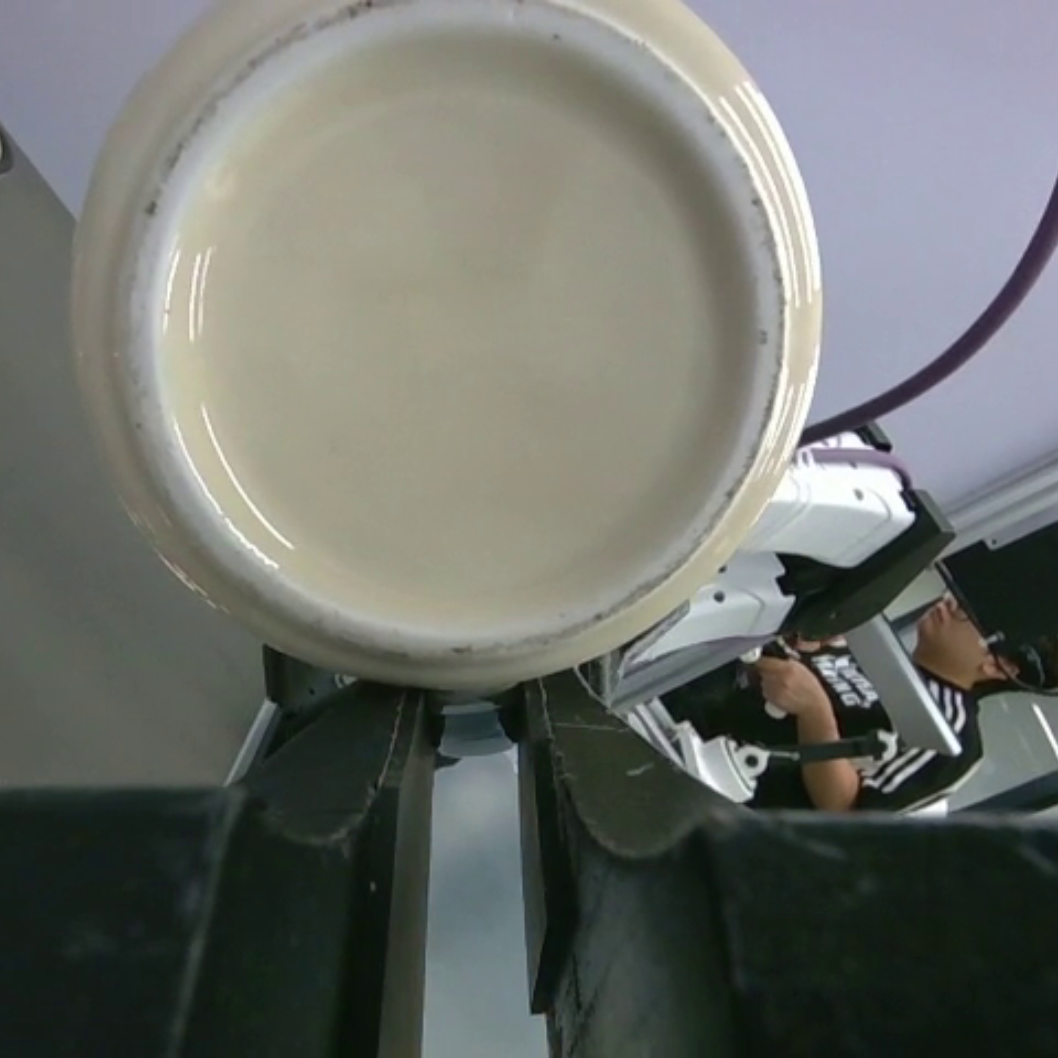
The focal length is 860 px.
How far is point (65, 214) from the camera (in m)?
0.66
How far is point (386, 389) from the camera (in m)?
0.10
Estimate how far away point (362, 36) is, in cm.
8.4
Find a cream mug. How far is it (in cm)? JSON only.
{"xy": [446, 292], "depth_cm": 9.3}
